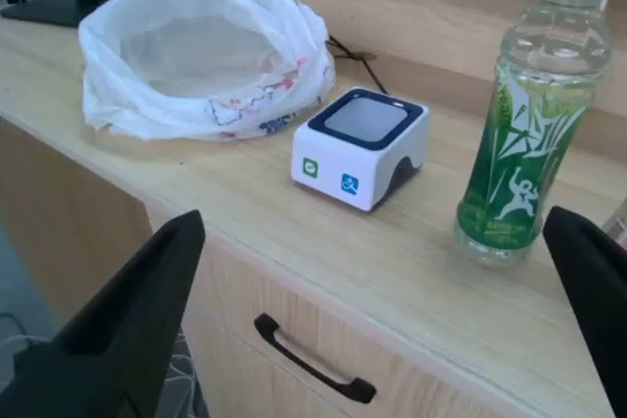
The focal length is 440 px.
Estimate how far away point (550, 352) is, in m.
0.318
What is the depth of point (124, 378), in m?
0.078
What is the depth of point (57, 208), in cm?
116.9
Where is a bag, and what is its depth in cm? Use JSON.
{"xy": [209, 68], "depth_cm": 69.1}
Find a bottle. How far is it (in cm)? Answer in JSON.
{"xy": [554, 58], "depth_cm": 26.9}
